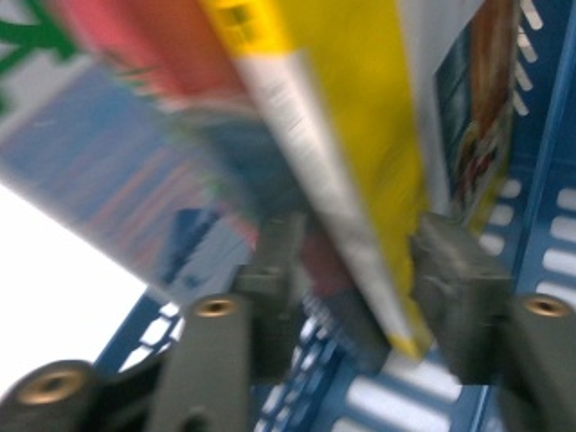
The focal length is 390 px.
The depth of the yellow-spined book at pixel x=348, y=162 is 100 millimetres.
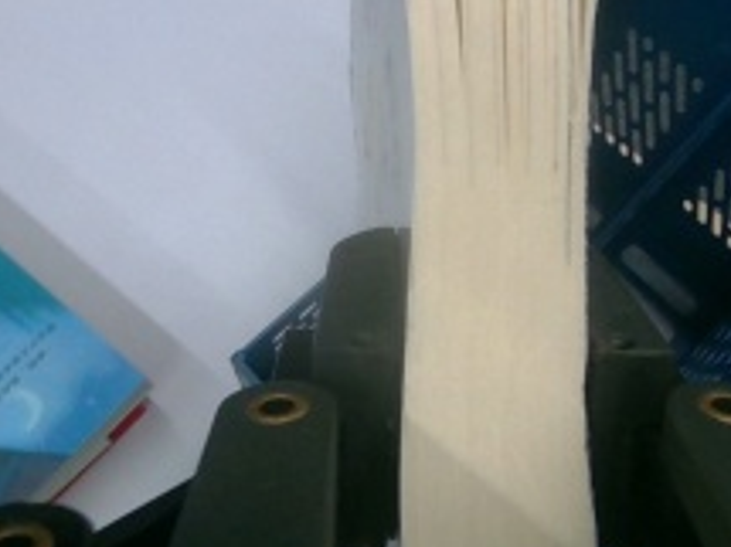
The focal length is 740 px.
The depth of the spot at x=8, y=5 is 507 millimetres.
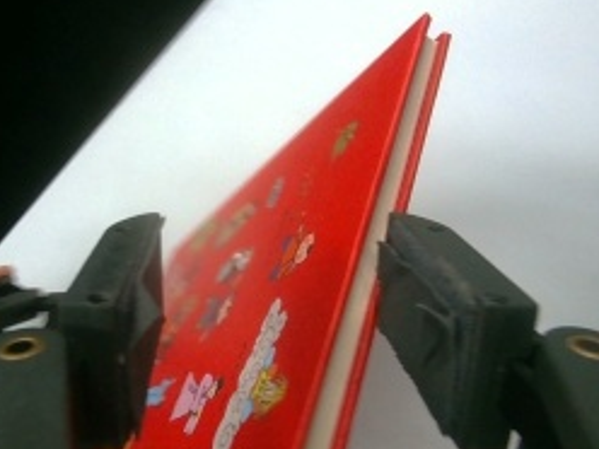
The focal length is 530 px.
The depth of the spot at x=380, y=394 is 251 millimetres.
